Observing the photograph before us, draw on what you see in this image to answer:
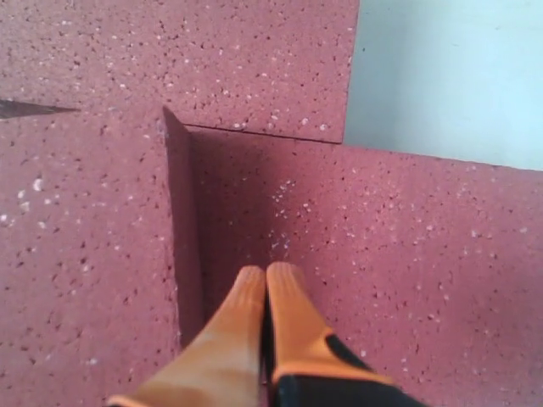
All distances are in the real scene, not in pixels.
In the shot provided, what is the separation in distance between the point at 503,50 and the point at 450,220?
0.13 m

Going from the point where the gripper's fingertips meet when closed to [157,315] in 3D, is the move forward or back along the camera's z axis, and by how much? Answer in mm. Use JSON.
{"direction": "forward", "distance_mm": 33}

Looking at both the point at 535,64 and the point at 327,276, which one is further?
the point at 535,64

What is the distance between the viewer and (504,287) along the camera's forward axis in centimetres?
19.8

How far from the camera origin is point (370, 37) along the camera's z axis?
267 mm

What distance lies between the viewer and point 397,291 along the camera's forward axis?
199 mm

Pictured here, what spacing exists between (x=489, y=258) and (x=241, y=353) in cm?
16.6

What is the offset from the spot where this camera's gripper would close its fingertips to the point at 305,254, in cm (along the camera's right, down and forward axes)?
(1.7, 0.1, 8.2)

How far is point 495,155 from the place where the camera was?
0.26 meters

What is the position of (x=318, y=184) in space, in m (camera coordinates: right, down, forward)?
(0.023, -0.001, 0.206)

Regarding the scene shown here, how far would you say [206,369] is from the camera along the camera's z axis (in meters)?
0.07

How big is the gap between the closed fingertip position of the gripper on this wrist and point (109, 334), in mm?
69

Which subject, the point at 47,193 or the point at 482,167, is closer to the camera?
the point at 47,193

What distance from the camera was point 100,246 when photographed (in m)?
0.16

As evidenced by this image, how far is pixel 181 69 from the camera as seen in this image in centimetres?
21.5

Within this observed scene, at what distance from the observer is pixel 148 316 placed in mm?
153

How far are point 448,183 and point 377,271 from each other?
55 mm

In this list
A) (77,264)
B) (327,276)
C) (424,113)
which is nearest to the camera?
(77,264)

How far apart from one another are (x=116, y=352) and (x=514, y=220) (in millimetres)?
184

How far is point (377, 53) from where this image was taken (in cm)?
26.6

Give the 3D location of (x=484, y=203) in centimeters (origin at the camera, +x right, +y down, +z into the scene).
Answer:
(10.3, 0.8, 20.3)

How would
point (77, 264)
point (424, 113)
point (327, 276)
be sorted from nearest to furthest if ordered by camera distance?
1. point (77, 264)
2. point (327, 276)
3. point (424, 113)

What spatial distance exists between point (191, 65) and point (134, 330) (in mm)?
131

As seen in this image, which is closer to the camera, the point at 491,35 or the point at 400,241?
the point at 400,241

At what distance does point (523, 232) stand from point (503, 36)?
0.14 metres

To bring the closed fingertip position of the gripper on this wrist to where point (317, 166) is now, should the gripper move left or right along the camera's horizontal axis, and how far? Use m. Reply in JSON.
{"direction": "right", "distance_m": 0.024}

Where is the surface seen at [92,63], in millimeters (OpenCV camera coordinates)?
(-92, -63, 217)
